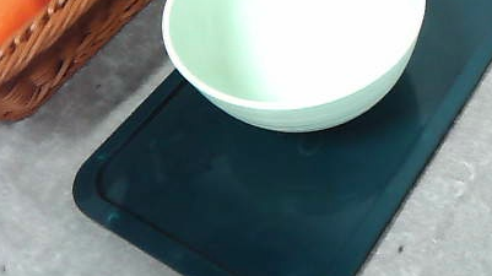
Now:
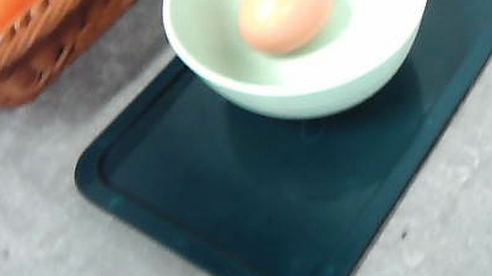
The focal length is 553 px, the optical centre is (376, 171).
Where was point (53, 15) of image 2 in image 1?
[53, 29]
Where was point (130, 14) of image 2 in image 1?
[129, 27]
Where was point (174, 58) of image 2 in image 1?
[174, 71]
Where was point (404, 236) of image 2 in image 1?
[401, 250]
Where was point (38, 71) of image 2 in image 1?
[38, 86]
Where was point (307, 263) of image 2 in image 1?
out of view
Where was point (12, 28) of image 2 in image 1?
[13, 43]
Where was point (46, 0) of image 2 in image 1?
[46, 15]
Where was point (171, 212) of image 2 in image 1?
[168, 227]
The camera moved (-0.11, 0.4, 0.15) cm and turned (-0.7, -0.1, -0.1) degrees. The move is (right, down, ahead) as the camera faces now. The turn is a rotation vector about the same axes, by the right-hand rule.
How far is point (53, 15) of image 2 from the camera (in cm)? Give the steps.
In image 1: (53, 29)
Lens distortion: small
Corrected for the turn = (53, 29) rotated by (0.7, 0.1, 0.1) degrees = (54, 21)
Disparity in y = 21 − 15 = 6 px, too small to triangulate
Depth ≈ 28.8 cm
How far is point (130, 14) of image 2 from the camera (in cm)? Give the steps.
In image 1: (129, 27)
Lens distortion: small
Corrected for the turn = (129, 27) rotated by (0.7, 0.1, 0.1) degrees = (130, 19)
Disparity in y = 19 − 14 = 5 px, too small to triangulate
Depth ≈ 36.4 cm
